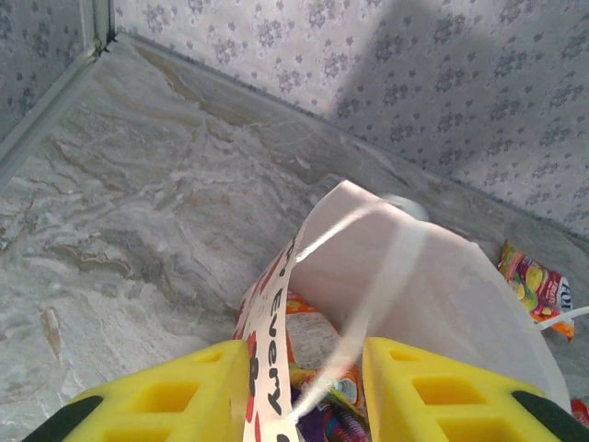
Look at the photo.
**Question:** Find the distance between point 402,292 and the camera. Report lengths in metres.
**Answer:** 0.324 m

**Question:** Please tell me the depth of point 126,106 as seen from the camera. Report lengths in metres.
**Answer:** 0.513 m

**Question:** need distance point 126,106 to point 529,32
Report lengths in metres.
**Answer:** 0.584 m

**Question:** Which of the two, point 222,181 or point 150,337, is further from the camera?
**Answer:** point 222,181

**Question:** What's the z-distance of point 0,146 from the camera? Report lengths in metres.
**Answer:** 0.452 m

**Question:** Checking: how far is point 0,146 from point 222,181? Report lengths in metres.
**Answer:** 0.279 m

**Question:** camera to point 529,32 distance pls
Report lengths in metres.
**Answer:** 0.507 m

